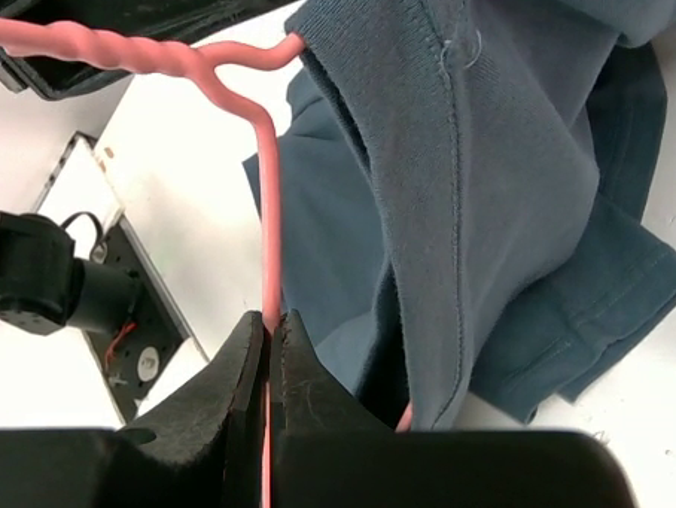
Pixel [630, 456] — depth?

10.3 in.

Compared to pixel [426, 87], how much farther from the lens is pixel [11, 227]?

12.1 in.

Is pixel [611, 64] more than 20 in from where the picture was taken?

No.

Measure the straight-line distance from pixel [426, 87] to pixel [611, 64].

8.2 in.

quick check: pixel [238, 133] or pixel [289, 209] closer to cam?

Pixel [289, 209].

In the actual world, pixel [289, 209] is how far from pixel [238, 133]?

6.8 in.

Camera distance of pixel [343, 249]?

14.2 in.

Length of the straight line joining pixel [630, 456] and pixel [11, 227]?

17.0 in.

